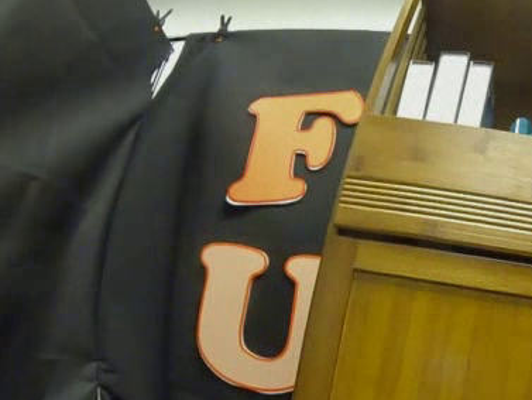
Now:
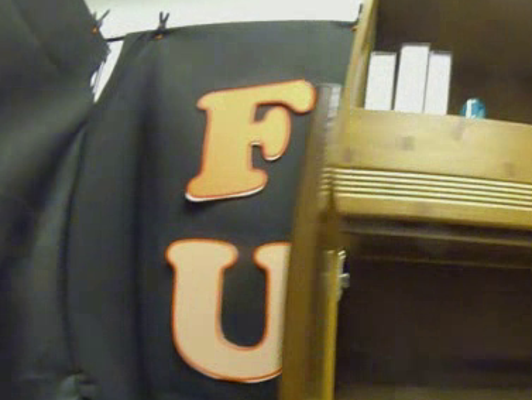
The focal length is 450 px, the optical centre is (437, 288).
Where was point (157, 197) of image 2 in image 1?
[200, 197]
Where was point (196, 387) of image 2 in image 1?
[213, 391]
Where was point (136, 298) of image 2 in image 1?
[168, 296]
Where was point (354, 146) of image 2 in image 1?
[367, 154]
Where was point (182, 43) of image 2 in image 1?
[241, 46]
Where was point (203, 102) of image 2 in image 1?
[254, 107]
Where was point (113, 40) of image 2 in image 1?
[175, 39]
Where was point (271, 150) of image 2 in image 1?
[314, 160]
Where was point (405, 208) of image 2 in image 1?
[412, 225]
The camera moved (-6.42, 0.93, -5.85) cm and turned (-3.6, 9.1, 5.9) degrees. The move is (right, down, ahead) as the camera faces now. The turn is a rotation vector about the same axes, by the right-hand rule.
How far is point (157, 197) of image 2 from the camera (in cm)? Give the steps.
Match in image 1: (200, 197)
Lens distortion: too large to triangulate
Estimated depth ≈ 79.1 cm
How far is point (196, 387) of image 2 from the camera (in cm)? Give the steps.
Match in image 1: (213, 391)
Lens distortion: too large to triangulate
Estimated depth ≈ 79.4 cm
